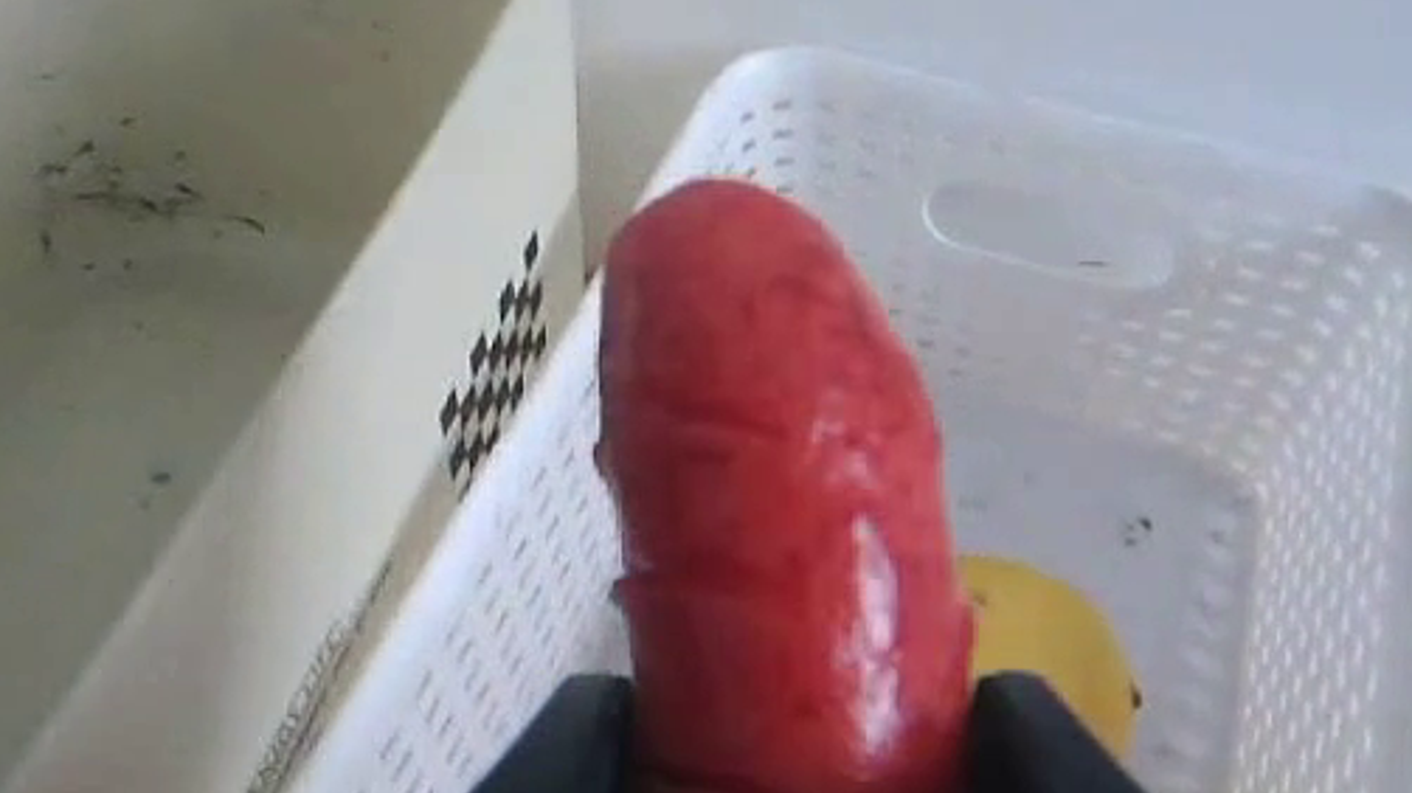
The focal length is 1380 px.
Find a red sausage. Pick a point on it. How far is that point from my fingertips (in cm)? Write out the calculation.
Where the fingertips would meet: pixel (811, 780), depth ≈ 12.0 cm
Red sausage: pixel (772, 445), depth ≈ 9.4 cm
Ahead = object depth − fingertip depth = 9.4 − 12.0 = -2.6 cm
Right of the fingertips ≈ -0.3 cm
Down from the fingertips ≈ -3.0 cm
Distance = √(ahead² + right² + down²) = √((-2.6)² + (-0.3)² + (-3.0)²) = 4.0 cm
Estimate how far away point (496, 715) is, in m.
0.243
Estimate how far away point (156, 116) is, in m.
0.344
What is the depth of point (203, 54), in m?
0.327
